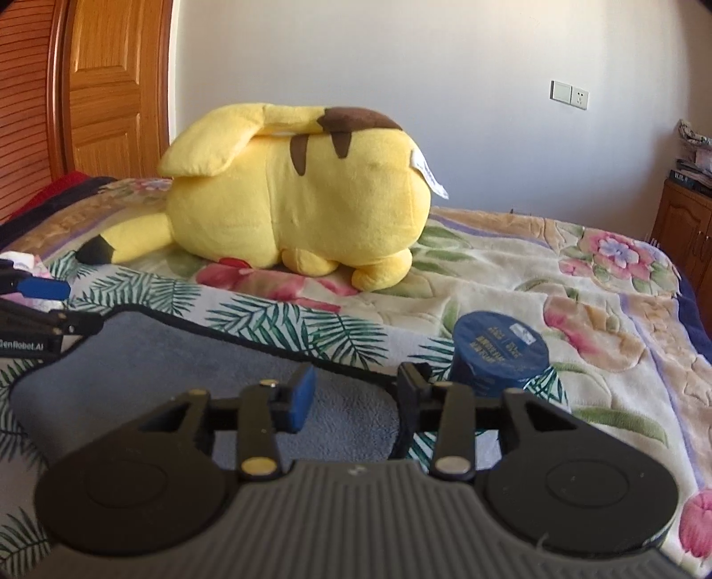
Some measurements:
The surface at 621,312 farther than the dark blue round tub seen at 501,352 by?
Approx. 7.3 inches.

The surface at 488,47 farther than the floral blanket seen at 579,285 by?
Approx. 20.1 inches.

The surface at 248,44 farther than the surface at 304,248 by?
Approx. 29.1 inches.

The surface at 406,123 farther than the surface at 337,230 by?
Approx. 32.3 inches.

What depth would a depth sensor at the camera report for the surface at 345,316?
Approx. 12.3 inches.

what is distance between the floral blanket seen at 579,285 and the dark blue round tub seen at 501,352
Approx. 14.1 inches.

